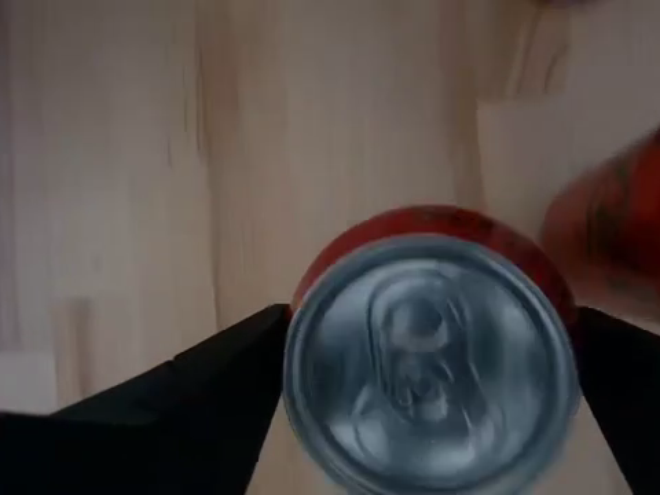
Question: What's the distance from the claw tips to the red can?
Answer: Roughly 2.3 centimetres.

